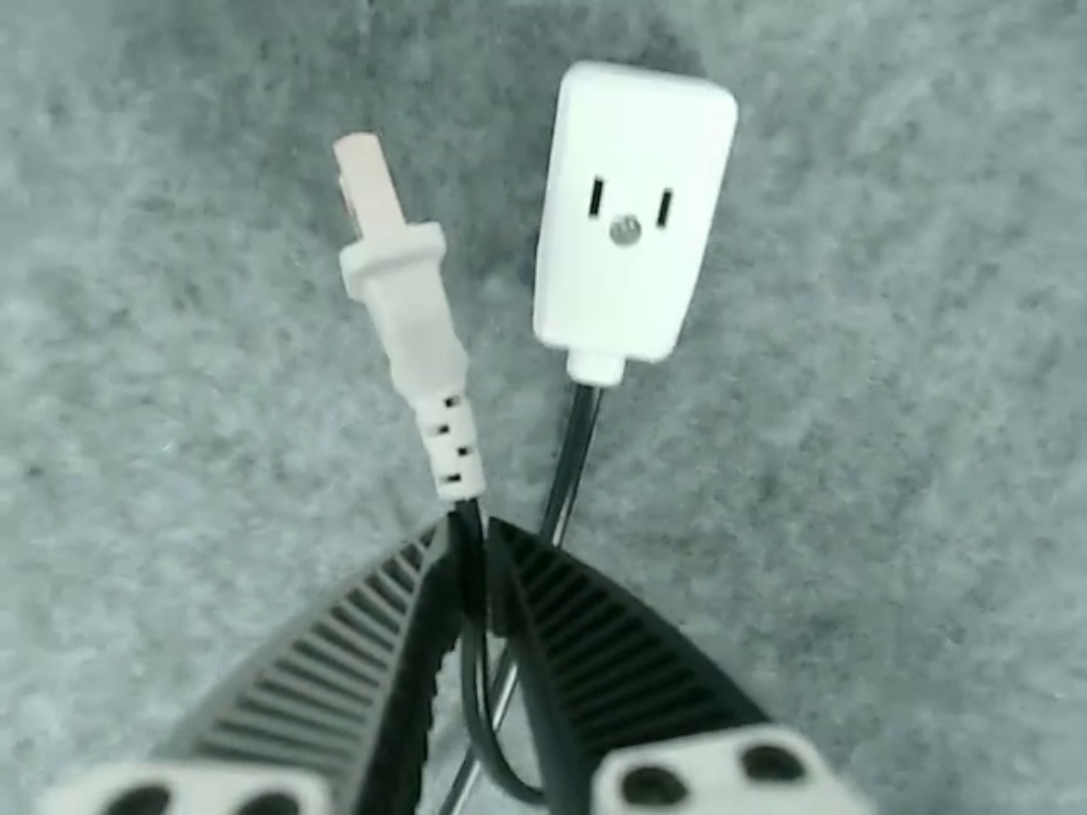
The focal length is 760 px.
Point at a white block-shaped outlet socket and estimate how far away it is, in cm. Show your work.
Pixel: (629, 211)
Edge pixels: (601, 385), (654, 72)
Apparent span = sqrt((654 - 601)^2 + (385 - 72)^2) = 317 px
Physical span ≈ 5.9 cm
Distance = focal length * physical span / apparent span = 760 * 5.9 / 317 = 14.1 cm
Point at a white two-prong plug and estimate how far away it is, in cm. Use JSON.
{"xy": [399, 289], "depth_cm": 11.2}
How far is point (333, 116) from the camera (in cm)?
15.1
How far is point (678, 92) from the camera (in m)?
0.128
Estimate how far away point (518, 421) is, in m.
0.173
